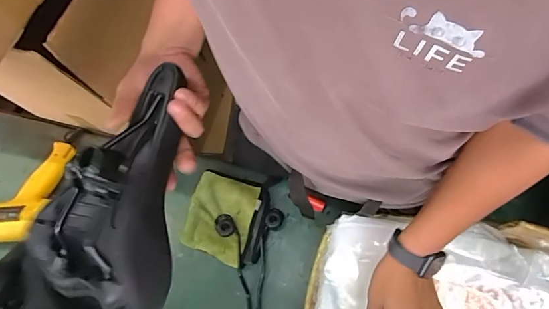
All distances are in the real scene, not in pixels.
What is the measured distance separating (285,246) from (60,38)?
501 mm

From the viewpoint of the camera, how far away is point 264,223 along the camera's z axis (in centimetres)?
75.6

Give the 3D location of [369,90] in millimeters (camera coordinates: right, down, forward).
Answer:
(66, -45, 259)

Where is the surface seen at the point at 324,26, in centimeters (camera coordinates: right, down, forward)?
(3.2, -8.0, 23.3)

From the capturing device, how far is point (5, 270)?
0.686 meters

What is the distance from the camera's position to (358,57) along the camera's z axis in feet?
0.782

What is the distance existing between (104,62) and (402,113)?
53.5 cm

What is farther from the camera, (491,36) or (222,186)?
(222,186)

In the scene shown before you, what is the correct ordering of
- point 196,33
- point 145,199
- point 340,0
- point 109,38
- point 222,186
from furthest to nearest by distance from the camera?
1. point 222,186
2. point 109,38
3. point 196,33
4. point 145,199
5. point 340,0

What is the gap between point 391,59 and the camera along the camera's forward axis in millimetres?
224

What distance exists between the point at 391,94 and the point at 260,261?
55.3cm

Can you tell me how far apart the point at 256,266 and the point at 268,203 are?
114 mm

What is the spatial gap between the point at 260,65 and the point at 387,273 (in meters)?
0.353

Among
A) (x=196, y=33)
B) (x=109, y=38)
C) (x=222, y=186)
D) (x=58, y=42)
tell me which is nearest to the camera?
(x=196, y=33)

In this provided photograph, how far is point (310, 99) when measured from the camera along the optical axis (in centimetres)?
32.0

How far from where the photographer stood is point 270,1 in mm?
250

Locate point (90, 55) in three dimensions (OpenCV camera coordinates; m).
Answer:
(-0.278, -0.154, 0.623)

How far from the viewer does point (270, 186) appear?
792mm

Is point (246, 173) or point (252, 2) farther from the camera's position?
point (246, 173)

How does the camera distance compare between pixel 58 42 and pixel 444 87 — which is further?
pixel 58 42

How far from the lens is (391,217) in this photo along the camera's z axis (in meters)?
0.640

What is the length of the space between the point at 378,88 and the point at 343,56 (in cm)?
3.3

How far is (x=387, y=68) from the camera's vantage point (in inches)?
9.12
